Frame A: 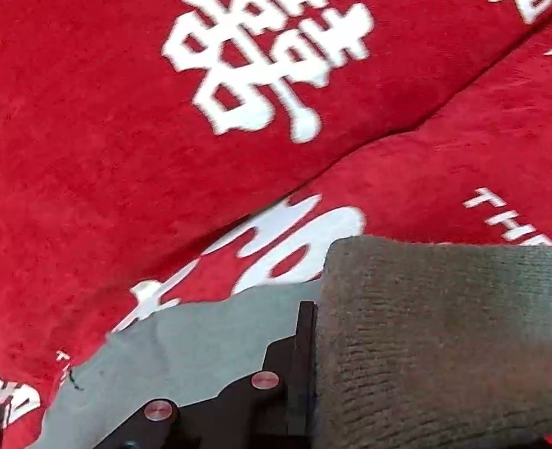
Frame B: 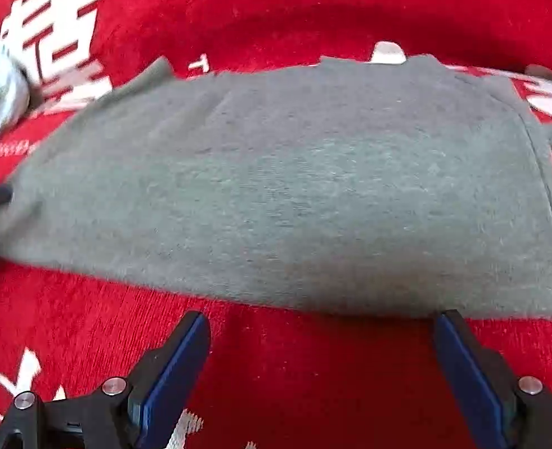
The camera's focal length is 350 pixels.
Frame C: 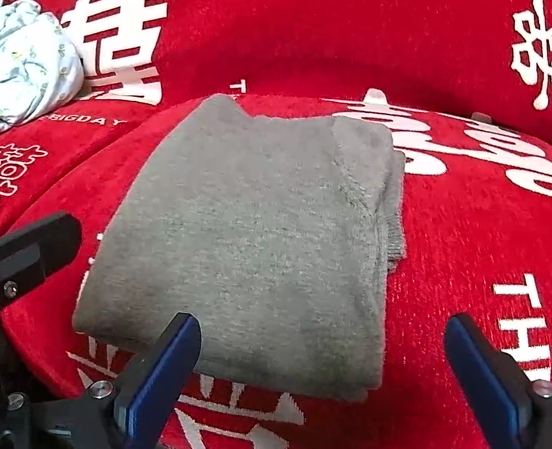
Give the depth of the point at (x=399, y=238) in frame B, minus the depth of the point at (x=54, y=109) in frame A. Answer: -14.8 cm
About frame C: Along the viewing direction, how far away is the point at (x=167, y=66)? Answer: ~61.2 cm
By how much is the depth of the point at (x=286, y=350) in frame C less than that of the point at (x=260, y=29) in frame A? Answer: 10.8 cm
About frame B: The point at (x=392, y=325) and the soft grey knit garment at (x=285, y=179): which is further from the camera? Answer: The soft grey knit garment at (x=285, y=179)
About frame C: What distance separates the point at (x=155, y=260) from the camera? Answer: ~20.3 cm
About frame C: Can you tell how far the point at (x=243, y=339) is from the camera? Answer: ~18.2 cm
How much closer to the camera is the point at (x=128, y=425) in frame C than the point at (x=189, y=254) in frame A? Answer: 34.0 cm
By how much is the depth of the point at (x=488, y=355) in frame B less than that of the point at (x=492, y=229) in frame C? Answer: 17.5 cm
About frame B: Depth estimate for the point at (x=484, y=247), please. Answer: ~13.0 cm
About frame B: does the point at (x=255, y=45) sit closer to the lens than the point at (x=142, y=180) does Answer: No
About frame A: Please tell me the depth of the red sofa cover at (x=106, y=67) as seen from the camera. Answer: ~28.6 cm
